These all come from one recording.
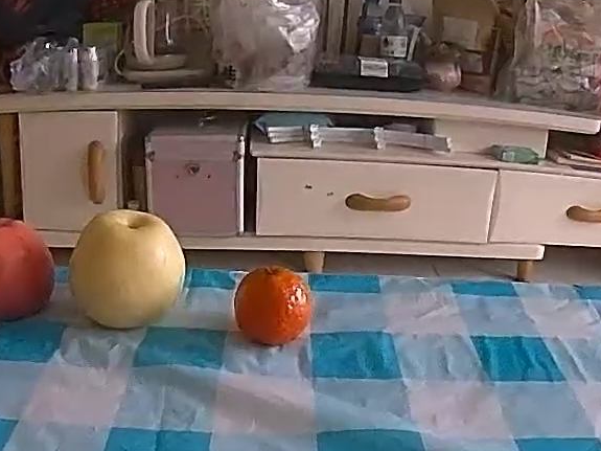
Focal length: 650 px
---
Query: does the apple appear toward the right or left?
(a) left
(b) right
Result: a
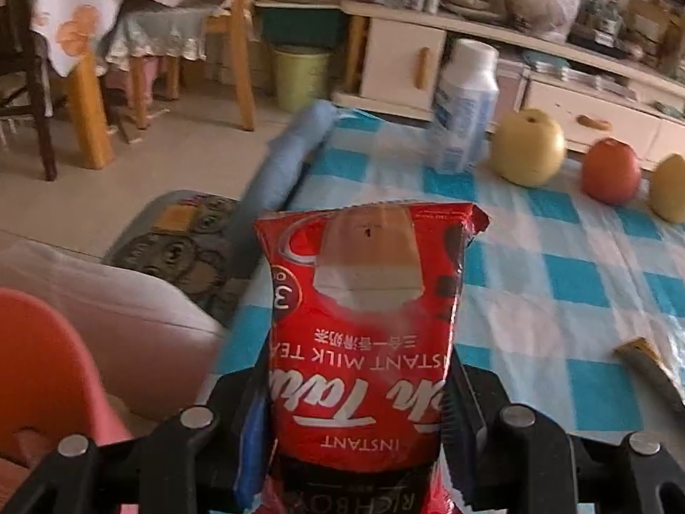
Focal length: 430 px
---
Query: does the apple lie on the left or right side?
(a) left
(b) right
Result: b
